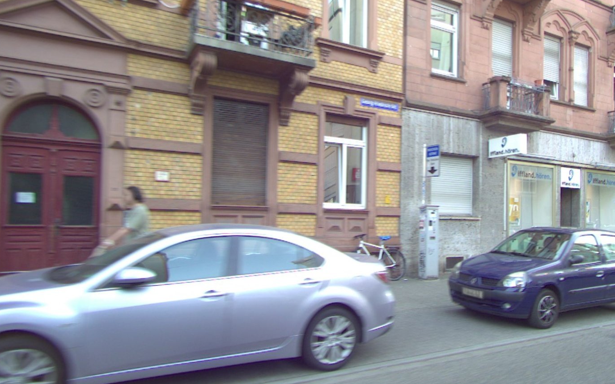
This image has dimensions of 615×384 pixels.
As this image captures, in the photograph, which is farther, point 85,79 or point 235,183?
point 235,183

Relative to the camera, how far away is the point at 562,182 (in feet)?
44.3

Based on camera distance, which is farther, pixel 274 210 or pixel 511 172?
pixel 511 172

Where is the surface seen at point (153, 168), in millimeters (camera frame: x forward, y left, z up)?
(8435, 2845, 416)

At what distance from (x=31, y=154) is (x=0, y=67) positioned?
1.39 metres

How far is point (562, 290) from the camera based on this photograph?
6.32 metres

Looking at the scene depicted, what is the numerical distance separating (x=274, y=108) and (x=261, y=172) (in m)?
1.33

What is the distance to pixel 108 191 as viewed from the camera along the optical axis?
8.10m

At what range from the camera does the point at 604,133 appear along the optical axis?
14.3 m

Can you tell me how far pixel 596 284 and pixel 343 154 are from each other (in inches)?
289

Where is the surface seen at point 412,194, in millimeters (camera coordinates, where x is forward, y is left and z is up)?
(10933, -2654, -55)

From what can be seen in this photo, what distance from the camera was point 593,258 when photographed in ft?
22.5

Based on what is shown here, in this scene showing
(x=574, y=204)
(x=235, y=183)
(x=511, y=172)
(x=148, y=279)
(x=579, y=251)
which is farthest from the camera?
(x=574, y=204)

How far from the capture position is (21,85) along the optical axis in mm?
7703

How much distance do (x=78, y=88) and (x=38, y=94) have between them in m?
0.63

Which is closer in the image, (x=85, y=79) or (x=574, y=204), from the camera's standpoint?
(x=85, y=79)

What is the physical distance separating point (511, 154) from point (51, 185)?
37.4 ft

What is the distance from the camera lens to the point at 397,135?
35.6 feet

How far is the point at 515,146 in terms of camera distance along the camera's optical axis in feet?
36.4

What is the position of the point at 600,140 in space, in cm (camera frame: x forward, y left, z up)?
(1444, -1005, 172)

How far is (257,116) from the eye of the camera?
9.50 metres

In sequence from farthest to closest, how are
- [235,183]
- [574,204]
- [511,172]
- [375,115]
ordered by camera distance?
[574,204], [511,172], [375,115], [235,183]

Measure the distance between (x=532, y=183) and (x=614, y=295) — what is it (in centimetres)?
739
